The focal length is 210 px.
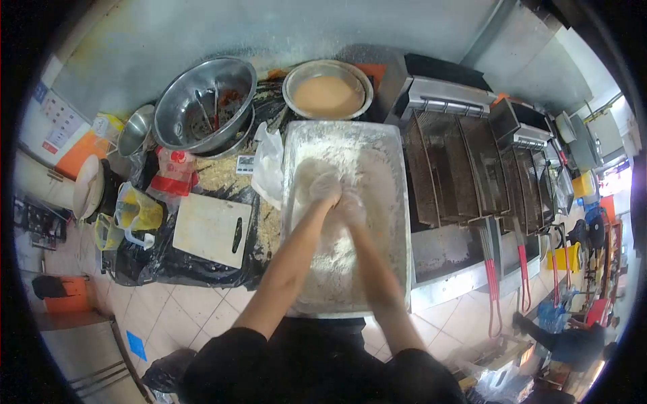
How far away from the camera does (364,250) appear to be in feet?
1.517

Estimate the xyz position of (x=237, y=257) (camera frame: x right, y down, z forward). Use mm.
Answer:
(-301, 176, 603)

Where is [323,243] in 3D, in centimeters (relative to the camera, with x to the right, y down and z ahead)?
(-2.1, 11.7, 59.0)

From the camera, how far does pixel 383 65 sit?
72.7 centimetres

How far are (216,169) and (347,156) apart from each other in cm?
46.1

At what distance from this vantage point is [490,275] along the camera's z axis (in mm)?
347

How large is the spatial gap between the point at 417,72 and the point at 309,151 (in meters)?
0.420

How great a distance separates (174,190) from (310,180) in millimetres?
507

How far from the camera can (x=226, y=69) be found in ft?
1.807

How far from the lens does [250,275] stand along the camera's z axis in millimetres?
598

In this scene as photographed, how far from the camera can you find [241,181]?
2.166ft

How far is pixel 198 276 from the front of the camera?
0.578 m

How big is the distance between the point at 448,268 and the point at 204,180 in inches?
37.30

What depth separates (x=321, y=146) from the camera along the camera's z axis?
660mm

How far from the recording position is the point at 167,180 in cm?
58.6

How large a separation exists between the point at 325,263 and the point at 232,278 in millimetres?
314

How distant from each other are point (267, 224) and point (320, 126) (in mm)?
339

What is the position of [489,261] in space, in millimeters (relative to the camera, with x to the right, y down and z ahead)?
(365, 135, 358)
